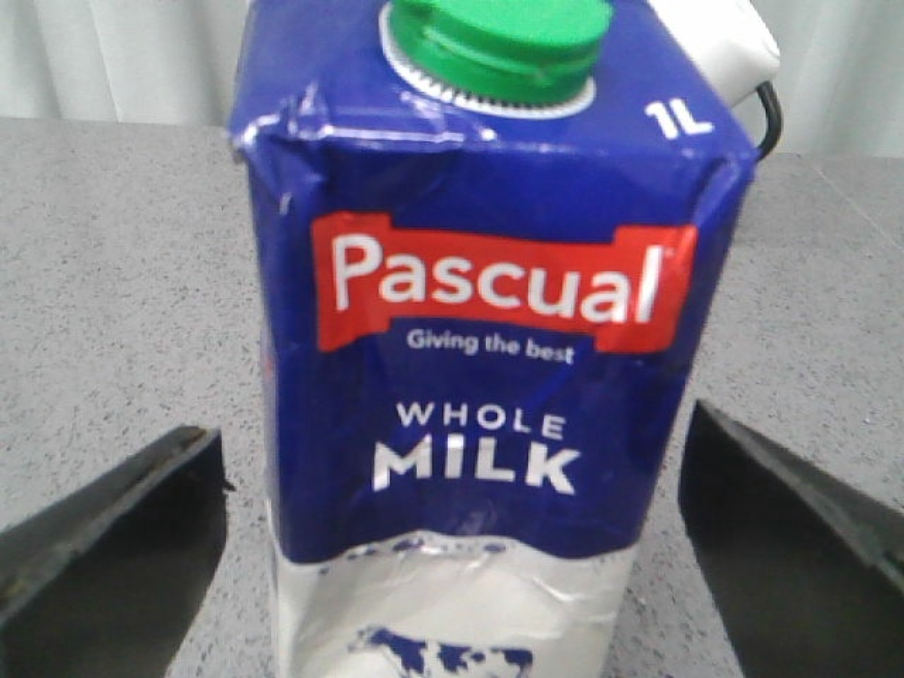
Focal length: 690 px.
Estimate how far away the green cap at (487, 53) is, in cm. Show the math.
Real size ≈ 2.6 cm
Edge pixels: (404, 53), (598, 53)
Apparent size = 598 - 404 = 194 px
Distance from the camera = focal length * real size / apparent size = 690 * 2.6 / 194 = 9.2 cm
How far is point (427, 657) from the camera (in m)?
0.143
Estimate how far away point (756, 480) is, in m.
0.085
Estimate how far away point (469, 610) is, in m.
0.137
